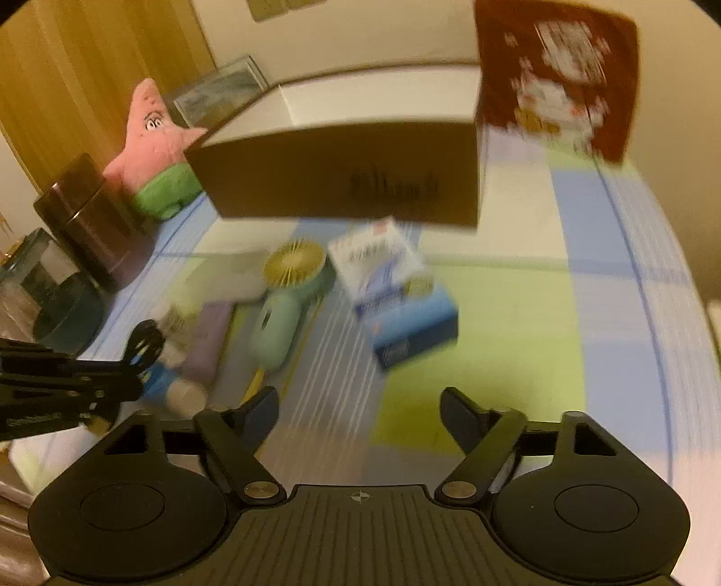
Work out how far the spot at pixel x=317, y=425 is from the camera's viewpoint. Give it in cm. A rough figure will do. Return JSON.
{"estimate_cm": 23}
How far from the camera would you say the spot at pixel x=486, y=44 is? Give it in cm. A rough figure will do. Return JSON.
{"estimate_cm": 33}
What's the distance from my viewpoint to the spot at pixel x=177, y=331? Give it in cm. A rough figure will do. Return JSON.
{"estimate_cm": 29}
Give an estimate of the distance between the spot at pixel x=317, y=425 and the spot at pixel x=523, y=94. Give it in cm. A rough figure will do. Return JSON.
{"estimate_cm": 48}
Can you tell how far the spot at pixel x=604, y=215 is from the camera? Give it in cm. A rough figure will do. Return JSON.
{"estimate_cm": 29}
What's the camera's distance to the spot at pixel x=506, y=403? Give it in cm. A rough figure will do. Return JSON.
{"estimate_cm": 21}
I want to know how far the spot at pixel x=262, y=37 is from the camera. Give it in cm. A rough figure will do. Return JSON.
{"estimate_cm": 51}
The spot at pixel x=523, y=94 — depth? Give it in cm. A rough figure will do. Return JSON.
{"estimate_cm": 35}
